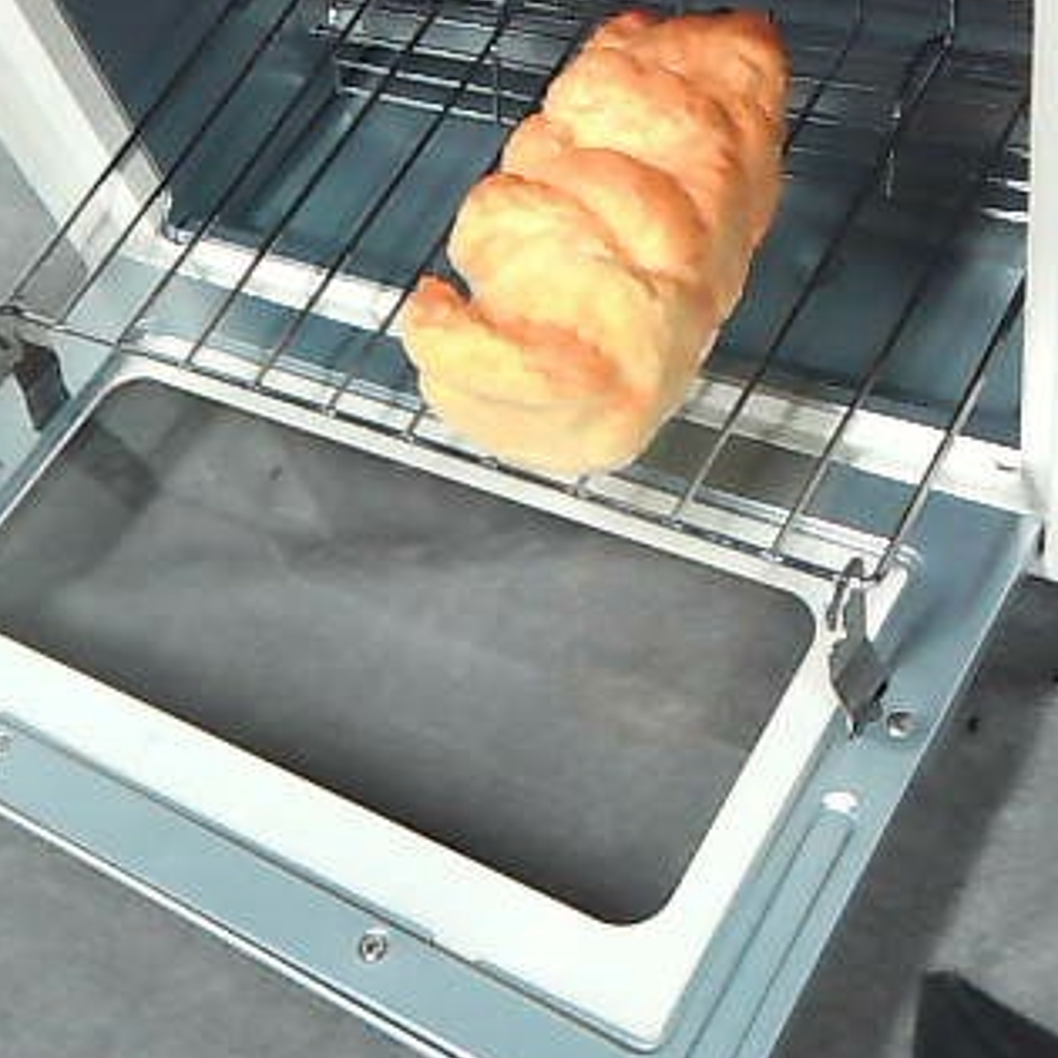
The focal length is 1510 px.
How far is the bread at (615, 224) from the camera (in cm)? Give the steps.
True size ≈ 10.6 cm
Opposite edges: (491, 447), (733, 14)
Size in the image = sqrt((733 - 491)^2 + (447 - 14)^2) = 496 px
Distance = focal length * true size / size in the image = 1510 * 10.6 / 496 = 32.3 cm
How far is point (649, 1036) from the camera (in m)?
0.308
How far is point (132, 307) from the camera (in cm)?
48.5
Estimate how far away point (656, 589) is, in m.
0.404
